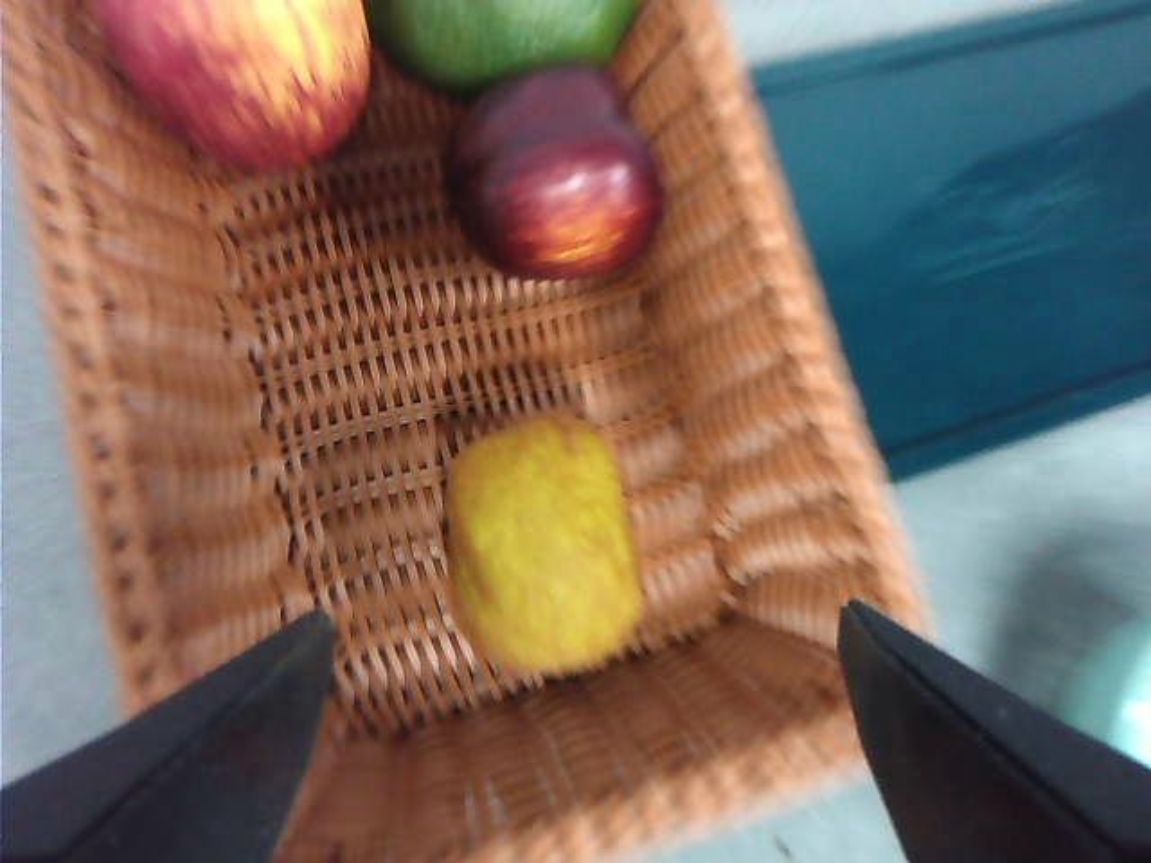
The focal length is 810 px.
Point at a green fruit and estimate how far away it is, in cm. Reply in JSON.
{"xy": [495, 27], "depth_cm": 24.2}
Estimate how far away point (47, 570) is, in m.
0.246
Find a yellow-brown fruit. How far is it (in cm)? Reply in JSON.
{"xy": [540, 540], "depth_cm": 21.0}
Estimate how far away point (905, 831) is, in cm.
10.2
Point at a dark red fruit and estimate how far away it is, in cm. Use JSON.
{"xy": [554, 171], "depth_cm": 22.6}
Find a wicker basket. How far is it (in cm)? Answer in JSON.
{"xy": [720, 450], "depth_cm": 26.0}
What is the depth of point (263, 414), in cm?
25.3
